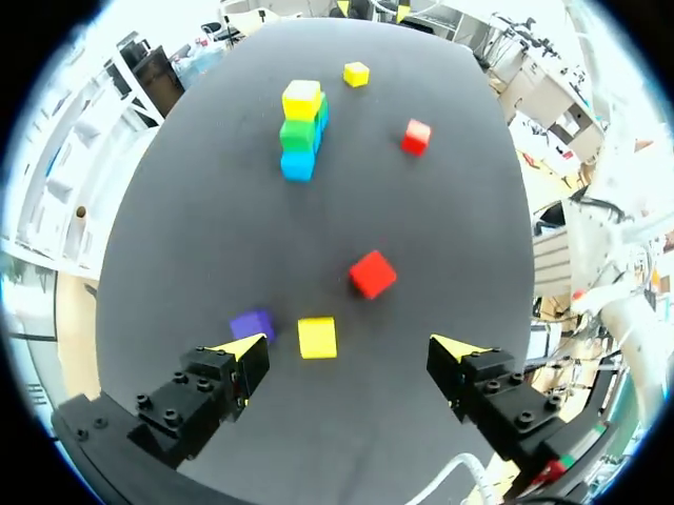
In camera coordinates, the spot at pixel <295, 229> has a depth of 231 mm.
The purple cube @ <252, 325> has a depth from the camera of 180 mm.
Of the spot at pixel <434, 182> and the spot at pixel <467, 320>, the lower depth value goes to the spot at pixel <467, 320>.
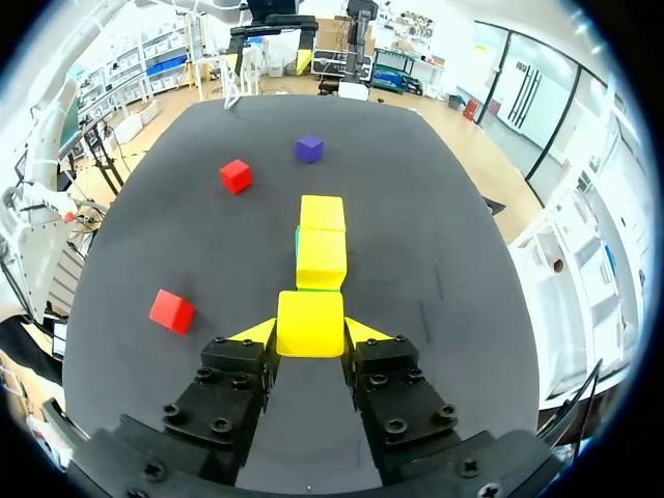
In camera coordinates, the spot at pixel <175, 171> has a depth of 298 mm.
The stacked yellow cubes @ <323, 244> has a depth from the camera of 133 mm.
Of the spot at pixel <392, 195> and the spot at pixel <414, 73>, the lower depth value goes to the spot at pixel <392, 195>.
